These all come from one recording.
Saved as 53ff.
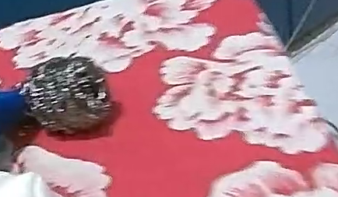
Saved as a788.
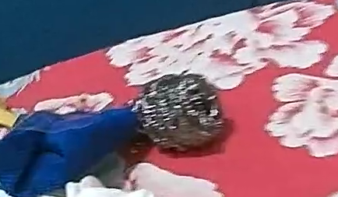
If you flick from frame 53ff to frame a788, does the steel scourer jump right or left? Right
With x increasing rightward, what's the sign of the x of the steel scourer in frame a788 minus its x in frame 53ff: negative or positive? Positive
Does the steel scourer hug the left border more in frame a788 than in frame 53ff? No
